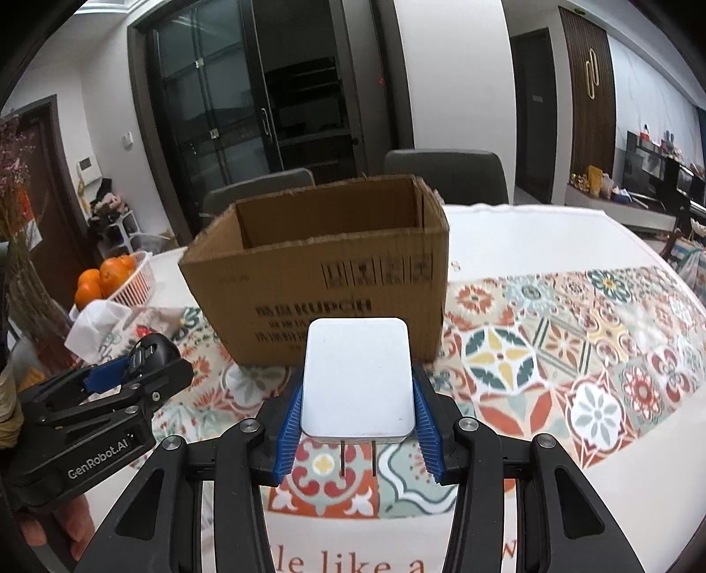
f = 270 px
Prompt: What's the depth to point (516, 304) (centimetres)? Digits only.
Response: 31

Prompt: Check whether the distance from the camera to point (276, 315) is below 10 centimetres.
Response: no

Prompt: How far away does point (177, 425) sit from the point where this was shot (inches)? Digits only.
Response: 9

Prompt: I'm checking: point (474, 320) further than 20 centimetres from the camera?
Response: yes

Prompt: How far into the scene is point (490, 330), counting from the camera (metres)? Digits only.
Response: 0.29

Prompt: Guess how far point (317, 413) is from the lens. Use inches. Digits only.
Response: 4

